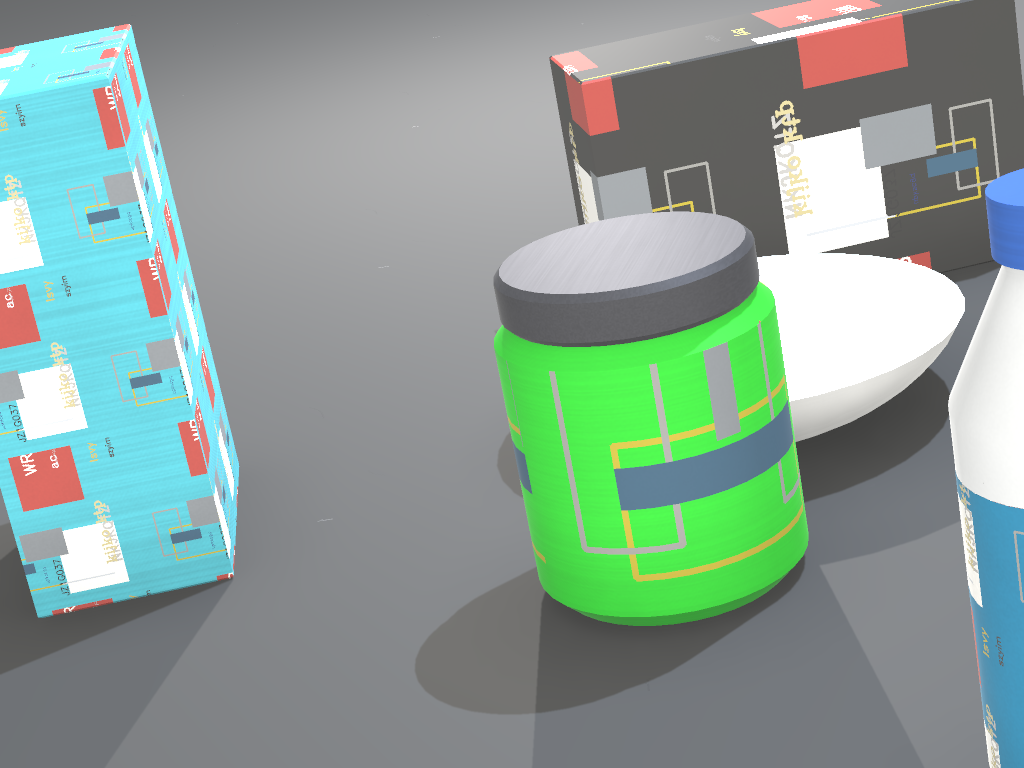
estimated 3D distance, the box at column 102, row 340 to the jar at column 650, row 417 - 18.1 cm
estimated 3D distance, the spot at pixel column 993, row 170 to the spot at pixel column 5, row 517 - 39.5 cm
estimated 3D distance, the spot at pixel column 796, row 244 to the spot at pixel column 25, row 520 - 31.6 cm
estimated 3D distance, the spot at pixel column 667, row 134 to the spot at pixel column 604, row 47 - 6.2 cm
